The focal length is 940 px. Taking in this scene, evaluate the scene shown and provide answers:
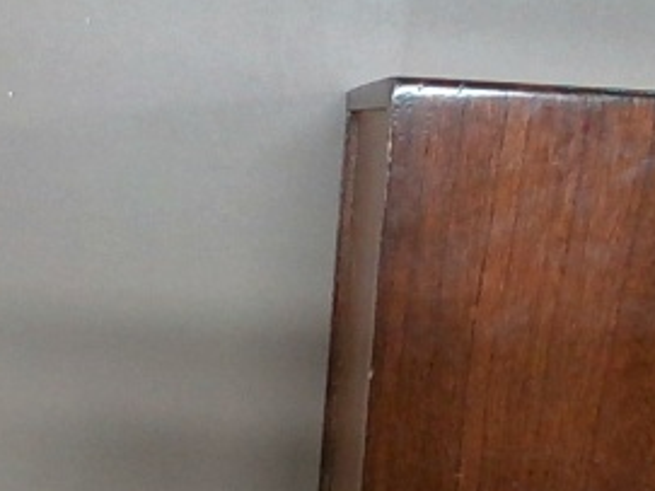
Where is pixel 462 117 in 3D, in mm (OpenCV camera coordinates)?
(49, -47, 356)

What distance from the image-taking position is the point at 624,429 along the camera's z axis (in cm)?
37.8

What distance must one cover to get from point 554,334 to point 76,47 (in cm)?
32.8

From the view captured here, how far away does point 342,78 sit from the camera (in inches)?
21.98

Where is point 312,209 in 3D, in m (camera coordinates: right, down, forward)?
(-0.010, -0.022, 0.567)

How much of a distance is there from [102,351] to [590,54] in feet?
1.112

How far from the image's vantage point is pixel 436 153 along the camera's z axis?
35.7 centimetres

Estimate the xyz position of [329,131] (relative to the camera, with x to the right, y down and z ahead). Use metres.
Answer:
(0.000, -0.067, 0.562)

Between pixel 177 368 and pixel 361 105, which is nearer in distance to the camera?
pixel 361 105

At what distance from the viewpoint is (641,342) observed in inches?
14.71

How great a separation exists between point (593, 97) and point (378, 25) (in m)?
0.220

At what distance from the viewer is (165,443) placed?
57.8 cm

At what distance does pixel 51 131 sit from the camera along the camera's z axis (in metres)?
0.548

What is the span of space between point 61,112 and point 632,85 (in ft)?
1.100

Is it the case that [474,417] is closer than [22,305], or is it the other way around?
[474,417]

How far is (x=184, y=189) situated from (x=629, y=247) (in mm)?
277

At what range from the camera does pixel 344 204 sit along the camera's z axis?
1.803 ft

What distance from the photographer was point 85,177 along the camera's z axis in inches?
21.77

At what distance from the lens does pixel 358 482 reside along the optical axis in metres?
0.378

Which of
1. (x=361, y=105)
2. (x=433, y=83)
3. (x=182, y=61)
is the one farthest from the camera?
(x=182, y=61)

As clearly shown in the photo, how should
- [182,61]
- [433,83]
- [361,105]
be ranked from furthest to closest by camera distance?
[182,61] > [361,105] > [433,83]

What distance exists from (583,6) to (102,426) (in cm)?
38.1
